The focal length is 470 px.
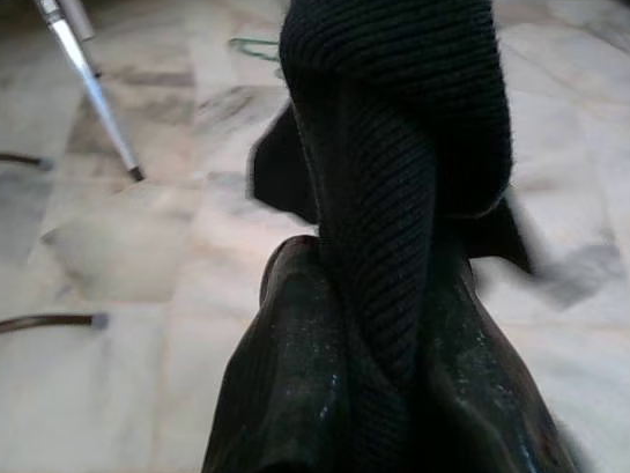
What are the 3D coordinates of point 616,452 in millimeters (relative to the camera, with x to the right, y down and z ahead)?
(468, 335, 714)

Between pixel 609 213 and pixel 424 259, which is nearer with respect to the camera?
pixel 424 259

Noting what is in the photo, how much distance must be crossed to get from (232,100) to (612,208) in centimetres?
91.4

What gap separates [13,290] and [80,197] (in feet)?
0.763

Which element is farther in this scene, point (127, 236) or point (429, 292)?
point (127, 236)

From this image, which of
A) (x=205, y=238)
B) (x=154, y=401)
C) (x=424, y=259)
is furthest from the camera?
(x=205, y=238)

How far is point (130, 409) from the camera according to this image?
2.543 feet

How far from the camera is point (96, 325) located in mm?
850

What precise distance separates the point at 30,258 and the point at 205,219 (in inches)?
13.54

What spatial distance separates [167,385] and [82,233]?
0.381 metres

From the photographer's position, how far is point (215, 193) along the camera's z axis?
3.303ft

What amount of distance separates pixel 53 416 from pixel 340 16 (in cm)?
90.5

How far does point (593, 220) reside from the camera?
36.80 inches

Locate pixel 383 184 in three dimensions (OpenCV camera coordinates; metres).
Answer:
(0.009, -0.007, 0.058)

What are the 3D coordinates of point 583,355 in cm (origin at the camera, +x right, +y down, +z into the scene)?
(46.6, 20.7, 79.6)

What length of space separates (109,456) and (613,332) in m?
0.872

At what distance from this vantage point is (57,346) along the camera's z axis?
2.748 feet

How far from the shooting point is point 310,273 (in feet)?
0.215

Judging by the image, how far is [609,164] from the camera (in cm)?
101.5

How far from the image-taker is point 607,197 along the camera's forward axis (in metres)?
0.966

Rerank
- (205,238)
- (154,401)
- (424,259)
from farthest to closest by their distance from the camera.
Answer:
(205,238)
(154,401)
(424,259)

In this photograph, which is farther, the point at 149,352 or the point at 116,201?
the point at 116,201

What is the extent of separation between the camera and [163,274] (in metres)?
0.898
